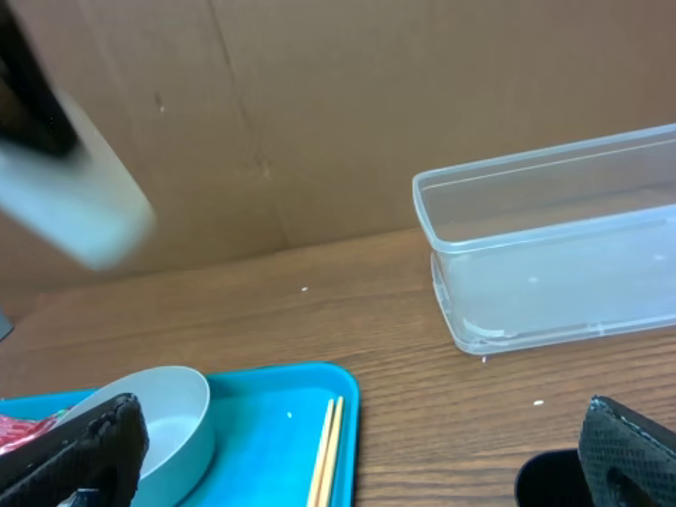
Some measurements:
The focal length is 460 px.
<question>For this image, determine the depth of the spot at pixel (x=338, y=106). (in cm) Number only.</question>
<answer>56.0</answer>
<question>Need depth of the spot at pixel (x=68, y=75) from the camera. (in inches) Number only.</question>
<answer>22.4</answer>
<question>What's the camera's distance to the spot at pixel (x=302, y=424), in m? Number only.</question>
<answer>0.345</answer>
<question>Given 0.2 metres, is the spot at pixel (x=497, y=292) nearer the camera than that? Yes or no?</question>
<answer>no</answer>
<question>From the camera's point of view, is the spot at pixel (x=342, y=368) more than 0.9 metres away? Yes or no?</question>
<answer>no</answer>
